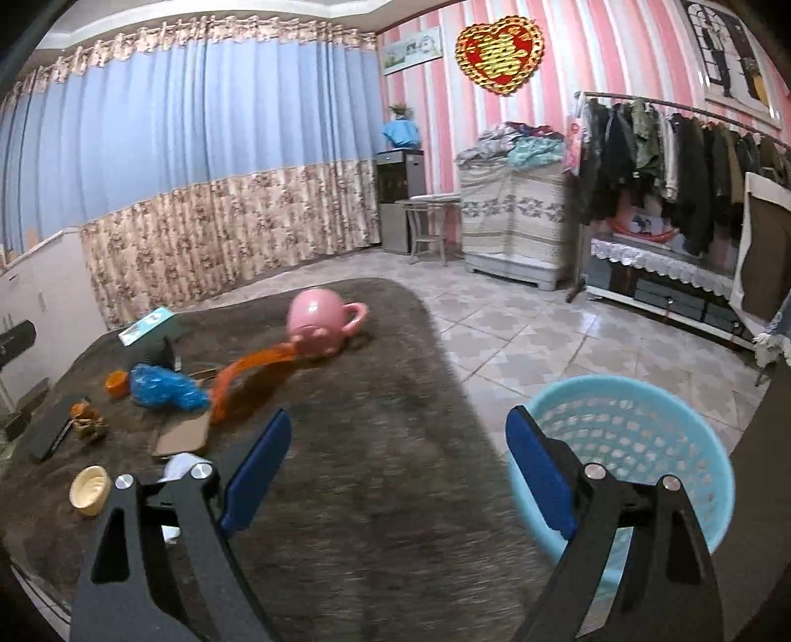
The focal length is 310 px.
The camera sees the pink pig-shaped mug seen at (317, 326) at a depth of 34 cm.
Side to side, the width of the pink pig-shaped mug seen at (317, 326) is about 8 cm.
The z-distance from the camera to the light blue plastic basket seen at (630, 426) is 27 cm.
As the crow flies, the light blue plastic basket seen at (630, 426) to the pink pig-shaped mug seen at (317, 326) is 40 cm.
